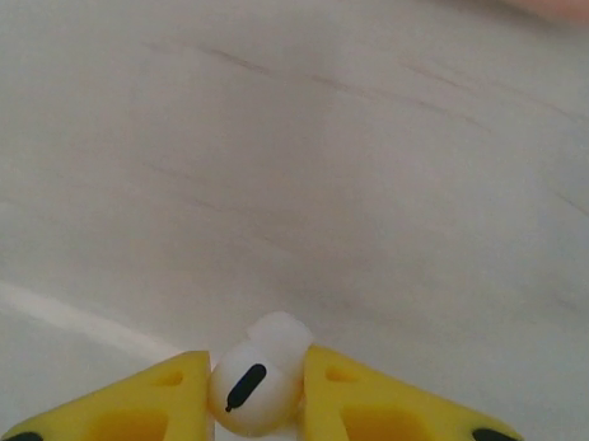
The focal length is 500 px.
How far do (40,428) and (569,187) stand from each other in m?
0.11

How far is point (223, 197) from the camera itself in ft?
0.36

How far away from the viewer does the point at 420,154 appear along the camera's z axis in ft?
0.36

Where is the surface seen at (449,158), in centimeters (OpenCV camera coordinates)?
(3.3, -1.3, 10.9)

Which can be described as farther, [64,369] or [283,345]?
[64,369]

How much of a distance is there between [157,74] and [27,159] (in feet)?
0.11

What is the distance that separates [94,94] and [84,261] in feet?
0.12

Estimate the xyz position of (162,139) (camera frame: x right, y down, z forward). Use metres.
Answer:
(-0.028, -0.017, 0.104)

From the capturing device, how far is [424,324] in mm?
121

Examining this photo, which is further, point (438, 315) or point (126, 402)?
point (438, 315)

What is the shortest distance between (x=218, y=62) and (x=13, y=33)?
0.04 m

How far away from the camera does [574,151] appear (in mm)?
111

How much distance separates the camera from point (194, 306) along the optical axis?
116mm

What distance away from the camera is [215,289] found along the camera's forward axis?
0.12 m

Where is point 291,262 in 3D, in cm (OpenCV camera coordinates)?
(-0.1, 0.9, 11.4)

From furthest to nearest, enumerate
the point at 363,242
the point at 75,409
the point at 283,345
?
the point at 363,242, the point at 283,345, the point at 75,409

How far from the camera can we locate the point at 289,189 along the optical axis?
10.9 cm

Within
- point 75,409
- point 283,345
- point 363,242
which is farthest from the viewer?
point 363,242

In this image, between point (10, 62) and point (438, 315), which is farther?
point (438, 315)

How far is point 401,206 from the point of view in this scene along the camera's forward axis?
0.368ft

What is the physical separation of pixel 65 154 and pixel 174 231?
0.03m

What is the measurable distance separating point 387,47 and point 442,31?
0.01 m

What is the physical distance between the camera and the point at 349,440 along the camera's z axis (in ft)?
0.21
